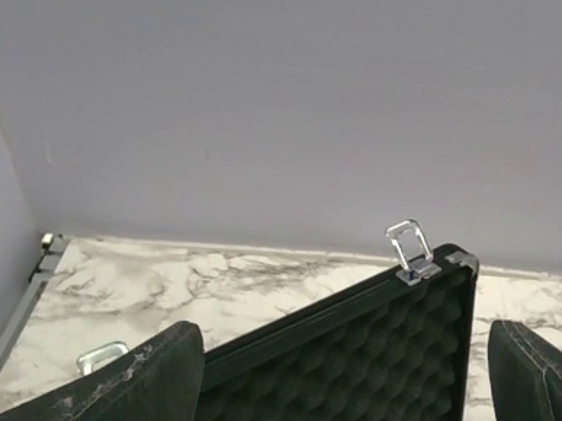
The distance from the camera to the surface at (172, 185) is 29.1 inches.
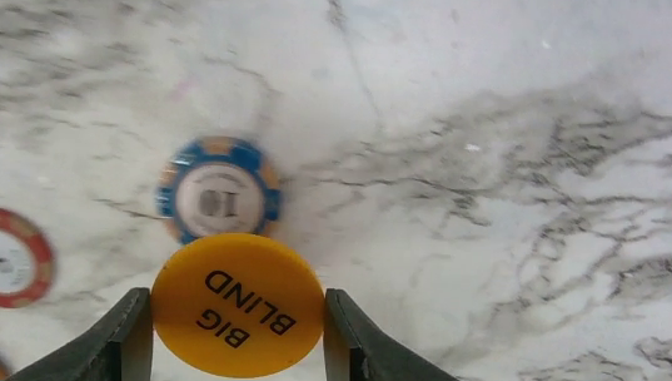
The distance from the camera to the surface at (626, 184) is 7.2 inches.
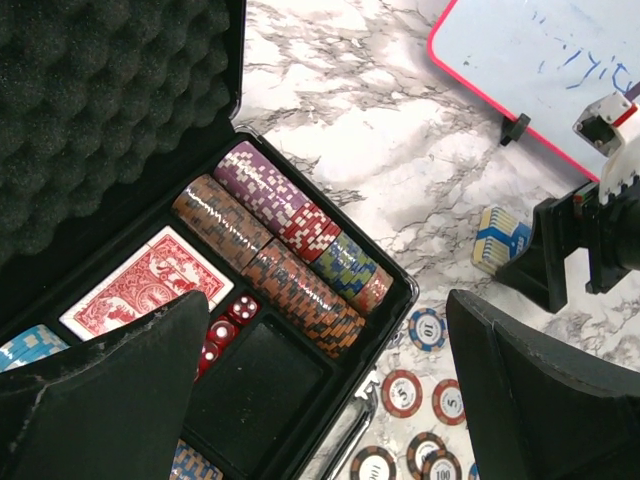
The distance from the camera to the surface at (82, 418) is 3.1 inches.
